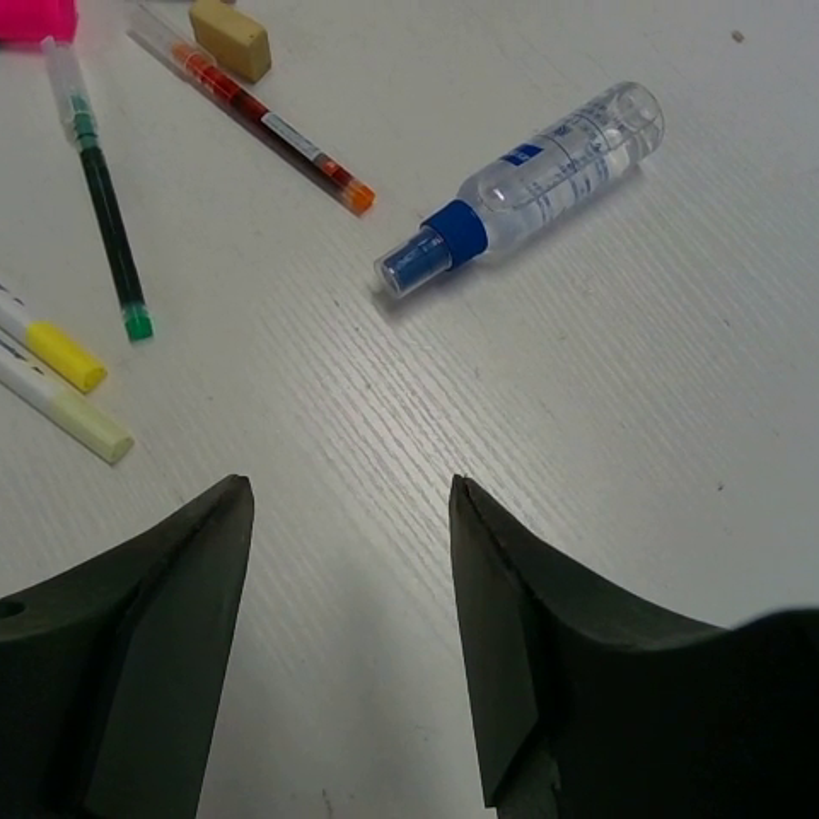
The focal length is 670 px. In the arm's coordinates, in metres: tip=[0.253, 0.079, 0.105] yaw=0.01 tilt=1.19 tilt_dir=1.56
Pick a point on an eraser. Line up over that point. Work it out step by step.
Eraser: at (229, 33)
Going straight down, the gripper lands at: (347, 545)
Error right in the picture ≈ -0.054 m
Error up in the picture ≈ 0.206 m
Picture right, in the arm's axes = (cos(yaw), sin(yaw)) = (cos(0.01), sin(0.01)) = (1.000, 0.010)
Picture up, in the arm's axes = (-sin(yaw), cos(yaw)) = (-0.010, 1.000)
Move = error right × picture right + error up × picture up = -0.054 × (1.000, 0.010) + 0.206 × (-0.010, 1.000) = (-0.056, 0.205) m
Target = tip + move = (0.253, 0.079) + (-0.056, 0.205) = (0.197, 0.284) m
Distance to move = √((-0.056)² + 0.205²) = 0.213 m
Lined up before the move (within 0.02 m)? 0.213 ≥ 0.02, so no
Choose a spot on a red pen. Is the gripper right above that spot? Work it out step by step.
Red pen: at (258, 118)
Going straight down, the gripper lands at: (347, 545)
Error right in the picture ≈ -0.042 m
Error up in the picture ≈ 0.174 m
Picture right, in the arm's axes = (cos(yaw), sin(yaw)) = (cos(0.01), sin(0.01)) = (1.000, 0.010)
Picture up, in the arm's axes = (-sin(yaw), cos(yaw)) = (-0.010, 1.000)
Move = error right × picture right + error up × picture up = -0.042 × (1.000, 0.010) + 0.174 × (-0.010, 1.000) = (-0.044, 0.174) m
Target = tip + move = (0.253, 0.079) + (-0.044, 0.174) = (0.209, 0.253) m
Distance to move = √((-0.044)² + 0.174²) = 0.179 m
Lined up (within 0.02 m)? 0.179 ≥ 0.02, so no
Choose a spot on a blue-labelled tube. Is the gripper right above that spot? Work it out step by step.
Blue-labelled tube: at (548, 171)
Going straight down, the gripper lands at: (347, 545)
Error right in the picture ≈ 0.072 m
Error up in the picture ≈ 0.136 m
Picture right, in the arm's axes = (cos(yaw), sin(yaw)) = (cos(0.01), sin(0.01)) = (1.000, 0.010)
Picture up, in the arm's axes = (-sin(yaw), cos(yaw)) = (-0.010, 1.000)
Move = error right × picture right + error up × picture up = 0.072 × (1.000, 0.010) + 0.136 × (-0.010, 1.000) = (0.071, 0.137) m
Target = tip + move = (0.253, 0.079) + (0.071, 0.137) = (0.324, 0.216) m
Distance to move = √(0.071² + 0.137²) = 0.154 m
Lined up (within 0.02 m)? 0.154 ≥ 0.02, so no
